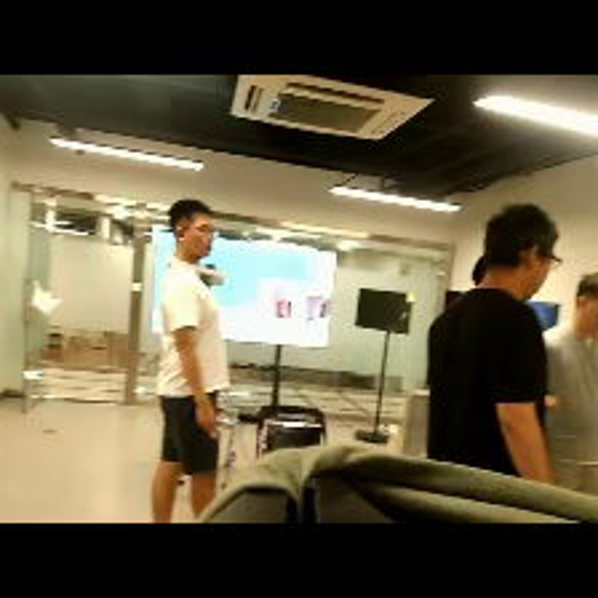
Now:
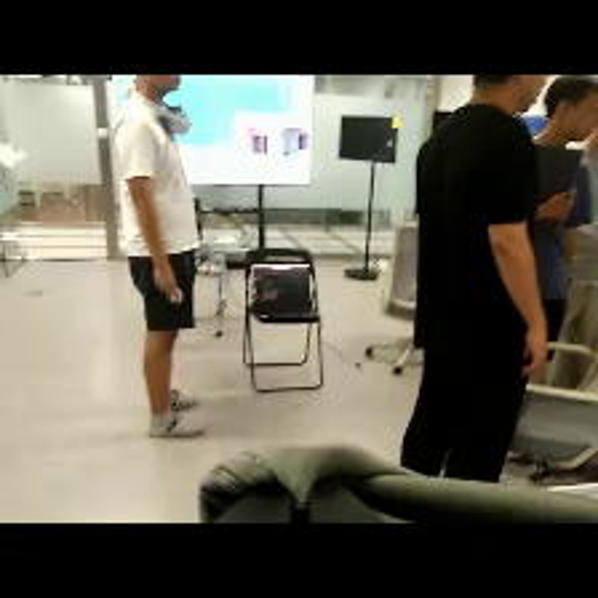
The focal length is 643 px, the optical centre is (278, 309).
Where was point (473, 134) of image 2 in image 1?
[488, 313]
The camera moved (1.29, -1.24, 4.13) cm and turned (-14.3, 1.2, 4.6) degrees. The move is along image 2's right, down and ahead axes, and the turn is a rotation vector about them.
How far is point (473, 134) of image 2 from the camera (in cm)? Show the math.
In image 1: (488, 313)
Lens distortion: small
With the camera's turn undone = (488, 313) rotated by (14.3, -1.2, -4.6) degrees = (473, 133)
Shift in y = 133 - 134 = -1 px, too small to triangulate
Depth by eye ≈ 116.5 cm
